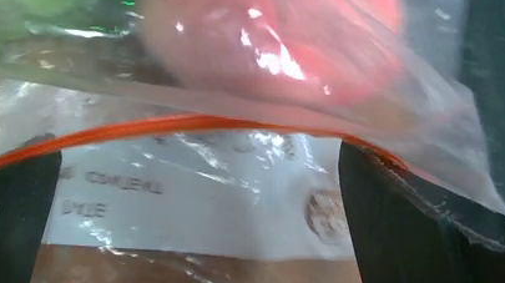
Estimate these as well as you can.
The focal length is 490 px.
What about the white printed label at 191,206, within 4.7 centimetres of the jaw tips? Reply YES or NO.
YES
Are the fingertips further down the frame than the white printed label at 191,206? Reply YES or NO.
NO
